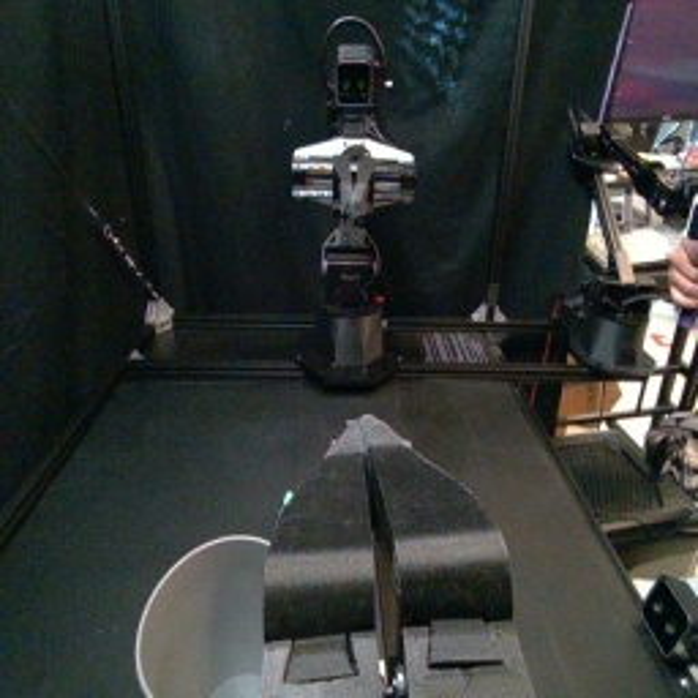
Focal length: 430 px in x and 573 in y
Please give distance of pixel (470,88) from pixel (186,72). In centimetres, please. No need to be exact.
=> 60 cm
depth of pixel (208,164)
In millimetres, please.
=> 955 mm
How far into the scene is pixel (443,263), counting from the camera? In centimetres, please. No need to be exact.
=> 101 cm
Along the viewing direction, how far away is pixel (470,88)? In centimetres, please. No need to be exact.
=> 90 cm
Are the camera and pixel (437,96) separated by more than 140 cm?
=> no
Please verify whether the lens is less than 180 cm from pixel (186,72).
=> yes
